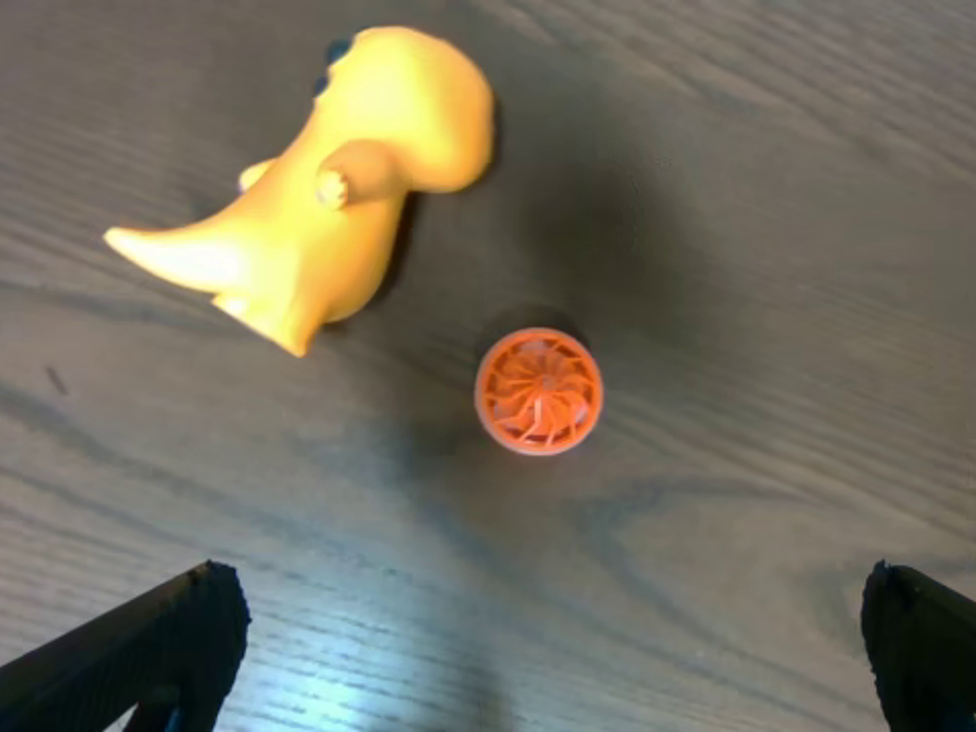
If you cut the picture in two and binned the half without the yellow dinosaur toy at column 287, row 255, which half, left or right, did you bin?
[A] left
[B] right
B

If you faced the camera, which of your ears, right or left, would be nearer to the yellow dinosaur toy at column 287, row 255?
[A] left
[B] right
B

